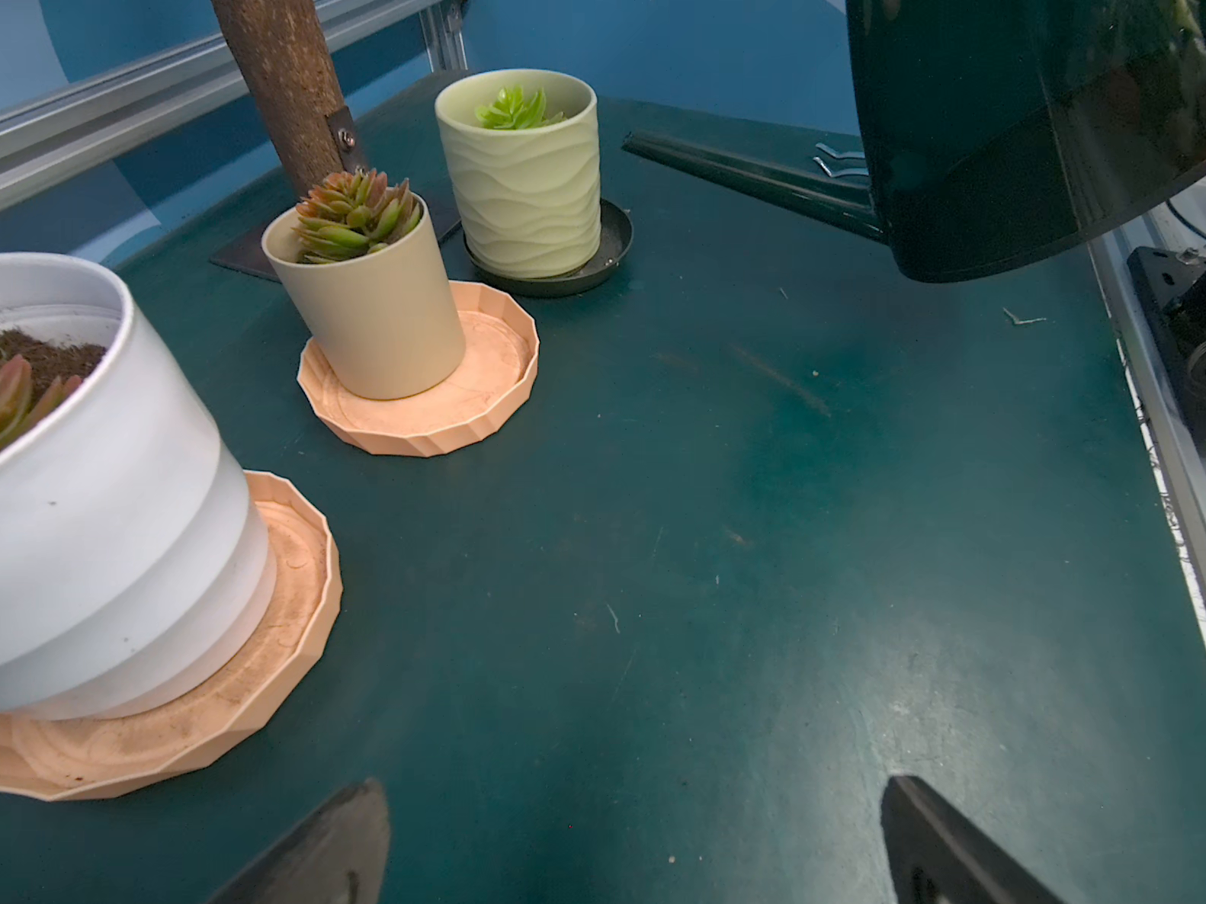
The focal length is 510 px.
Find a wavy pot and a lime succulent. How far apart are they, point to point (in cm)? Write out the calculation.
Wavy pot: pixel (527, 197), depth: about 33.3 cm
Lime succulent: pixel (515, 110), depth: about 35.2 cm
Difference across the image: about 6.7 cm
Depth difference = 35.2 - 33.3 = 1.9 cm
Total distance = sqrt(difference across the image^2 + depth difference^2) = sqrt(6.7^2 + 1.9^2) = 7.0 cm
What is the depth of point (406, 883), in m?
0.181
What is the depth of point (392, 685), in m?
0.220
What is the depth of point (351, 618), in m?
0.237
